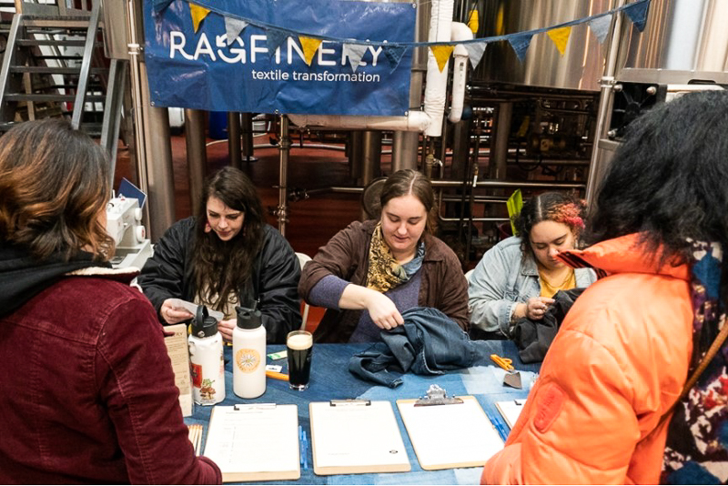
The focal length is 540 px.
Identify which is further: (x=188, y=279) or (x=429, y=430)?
(x=188, y=279)

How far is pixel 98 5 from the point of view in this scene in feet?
16.4

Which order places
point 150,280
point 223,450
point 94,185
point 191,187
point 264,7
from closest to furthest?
point 94,185, point 223,450, point 150,280, point 264,7, point 191,187

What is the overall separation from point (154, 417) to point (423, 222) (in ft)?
4.80

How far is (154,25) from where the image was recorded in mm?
3658

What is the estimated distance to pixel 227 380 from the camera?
5.74ft

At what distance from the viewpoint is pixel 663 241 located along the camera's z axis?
2.72 feet

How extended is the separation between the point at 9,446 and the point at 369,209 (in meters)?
3.06

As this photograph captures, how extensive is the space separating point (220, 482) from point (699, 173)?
1.13 meters

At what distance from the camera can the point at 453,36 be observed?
4.01m

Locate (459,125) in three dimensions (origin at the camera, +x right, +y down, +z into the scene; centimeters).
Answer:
(100, -124, 568)

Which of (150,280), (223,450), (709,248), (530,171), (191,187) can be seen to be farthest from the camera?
(530,171)

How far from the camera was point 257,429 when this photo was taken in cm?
151

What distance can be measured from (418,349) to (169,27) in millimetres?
2990

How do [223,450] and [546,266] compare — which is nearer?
[223,450]

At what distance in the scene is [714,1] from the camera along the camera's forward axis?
2748 millimetres

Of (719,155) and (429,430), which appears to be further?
(429,430)

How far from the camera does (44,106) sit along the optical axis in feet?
22.1

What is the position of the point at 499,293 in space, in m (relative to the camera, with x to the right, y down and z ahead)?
(0.62, 0.23, 2.47)

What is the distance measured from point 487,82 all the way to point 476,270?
3097 mm

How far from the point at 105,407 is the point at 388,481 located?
0.71m

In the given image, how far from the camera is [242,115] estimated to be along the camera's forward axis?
25.1 feet

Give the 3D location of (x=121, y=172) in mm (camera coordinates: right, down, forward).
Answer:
(-3799, -1105, 8430)
